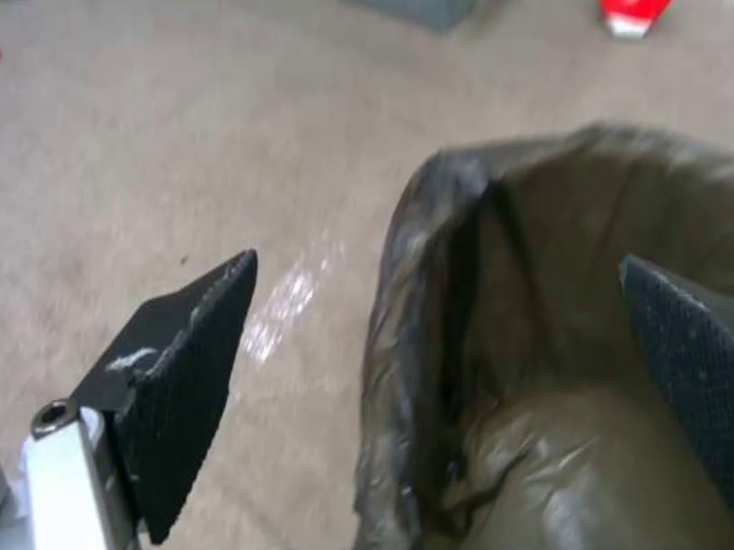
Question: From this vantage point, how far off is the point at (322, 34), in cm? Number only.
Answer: 80.4

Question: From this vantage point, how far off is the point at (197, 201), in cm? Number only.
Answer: 60.1

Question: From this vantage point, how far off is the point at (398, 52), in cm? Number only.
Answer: 75.7

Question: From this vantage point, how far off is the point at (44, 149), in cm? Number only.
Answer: 69.0

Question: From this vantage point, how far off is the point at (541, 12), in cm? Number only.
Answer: 79.2

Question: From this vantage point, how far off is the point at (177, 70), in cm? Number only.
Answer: 77.7

